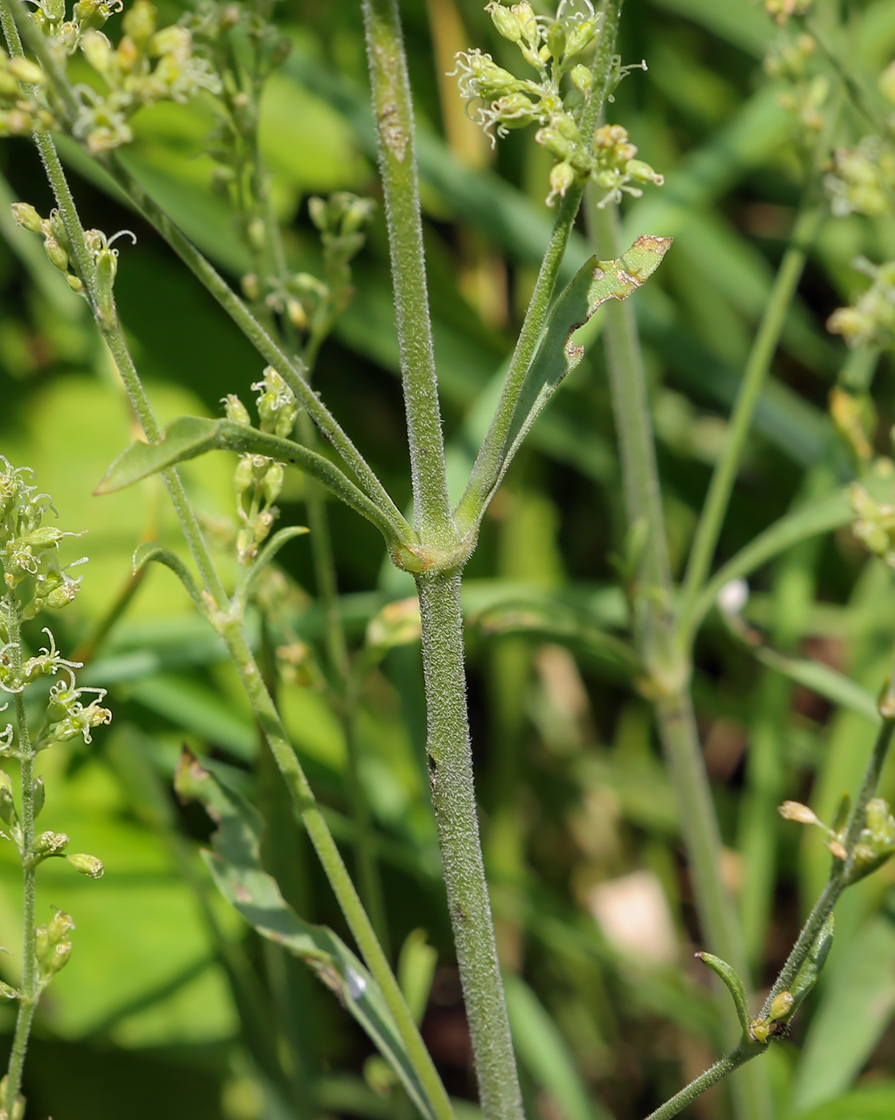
the cluster of flower buds @ (258,466) actual length (millimetres): 22
the narrow lanceolate leaf @ (243,444) distance from lens (millimetres): 173
closer to camera (the slender side stem @ (343,696) vs the cluster of flower buds @ (258,466)): cluster of flower buds
